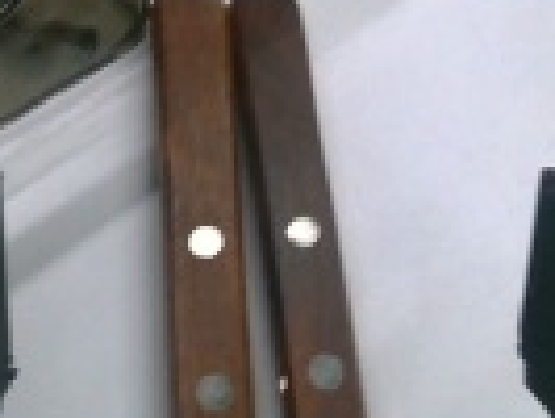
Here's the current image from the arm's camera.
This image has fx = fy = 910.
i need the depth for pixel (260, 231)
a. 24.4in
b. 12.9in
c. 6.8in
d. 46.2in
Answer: c
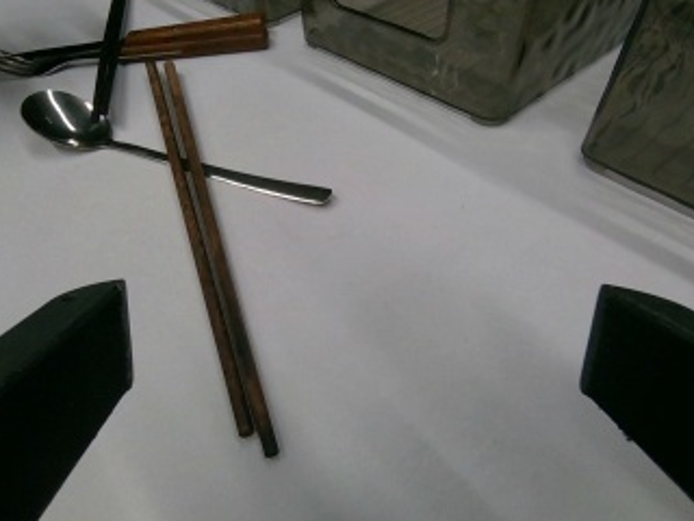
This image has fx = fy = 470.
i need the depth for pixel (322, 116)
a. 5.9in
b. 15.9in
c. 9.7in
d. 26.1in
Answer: c
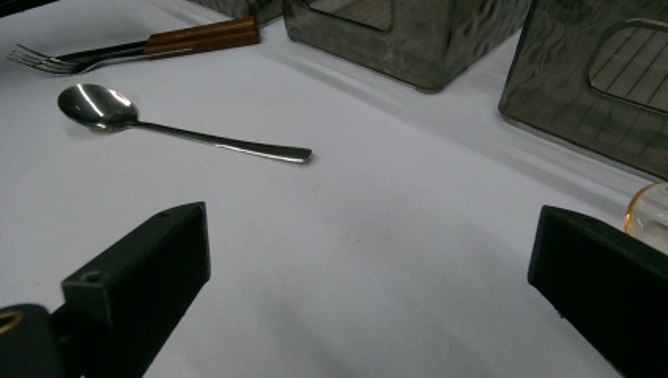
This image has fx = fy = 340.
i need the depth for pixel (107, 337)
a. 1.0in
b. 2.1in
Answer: b
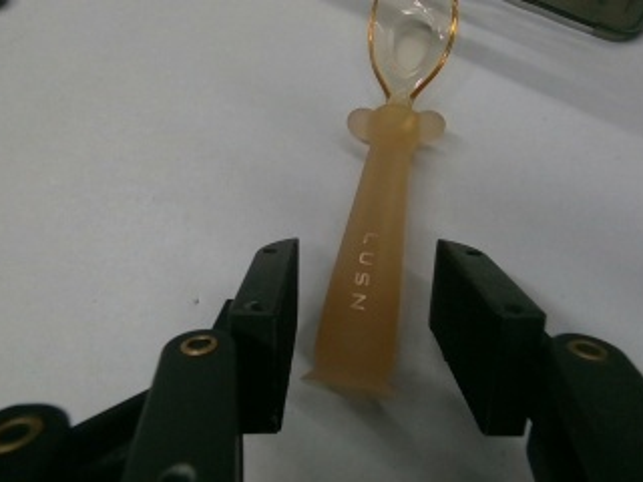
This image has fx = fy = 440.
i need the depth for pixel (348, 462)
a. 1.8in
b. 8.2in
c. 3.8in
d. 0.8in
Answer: c
